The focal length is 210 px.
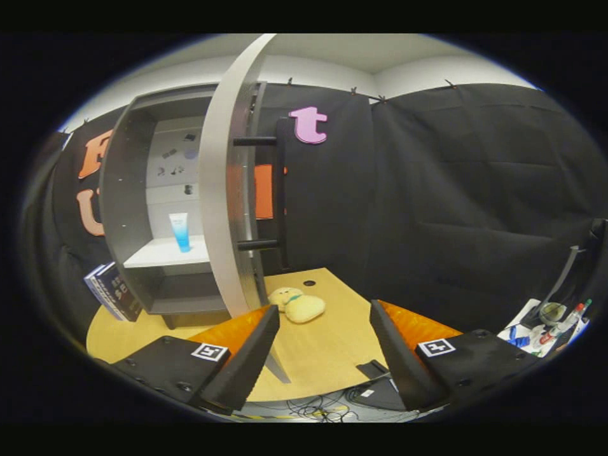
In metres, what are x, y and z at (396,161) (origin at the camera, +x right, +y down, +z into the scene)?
(0.518, -0.445, 1.051)

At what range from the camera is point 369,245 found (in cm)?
129.4

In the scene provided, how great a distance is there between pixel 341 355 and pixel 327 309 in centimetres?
26.6

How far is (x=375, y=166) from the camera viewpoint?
3.957ft

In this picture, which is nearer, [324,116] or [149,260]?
[149,260]

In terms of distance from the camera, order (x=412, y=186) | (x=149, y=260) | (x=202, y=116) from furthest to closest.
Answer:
(x=412, y=186)
(x=202, y=116)
(x=149, y=260)

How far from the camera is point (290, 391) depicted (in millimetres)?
359

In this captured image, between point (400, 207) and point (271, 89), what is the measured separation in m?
1.061

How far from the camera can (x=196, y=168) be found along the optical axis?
2.217 feet

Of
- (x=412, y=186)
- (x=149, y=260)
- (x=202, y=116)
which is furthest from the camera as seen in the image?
(x=412, y=186)

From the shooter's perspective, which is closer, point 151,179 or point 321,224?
point 151,179

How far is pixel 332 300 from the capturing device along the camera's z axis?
81.7cm

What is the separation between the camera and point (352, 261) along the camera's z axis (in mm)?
1264

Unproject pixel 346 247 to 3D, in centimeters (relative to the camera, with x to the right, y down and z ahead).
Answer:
(25.3, 13.5, 122.9)

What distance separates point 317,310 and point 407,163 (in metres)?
0.946

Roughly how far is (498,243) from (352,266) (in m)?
0.882

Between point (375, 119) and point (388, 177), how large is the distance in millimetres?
486

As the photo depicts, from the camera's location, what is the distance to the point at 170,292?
0.653 meters

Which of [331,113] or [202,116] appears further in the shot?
[331,113]

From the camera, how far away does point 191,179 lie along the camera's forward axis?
67.7 centimetres

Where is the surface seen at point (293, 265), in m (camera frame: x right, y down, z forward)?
(-0.061, 0.240, 1.151)

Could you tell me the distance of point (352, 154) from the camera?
1133mm

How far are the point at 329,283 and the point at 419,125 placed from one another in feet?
3.572
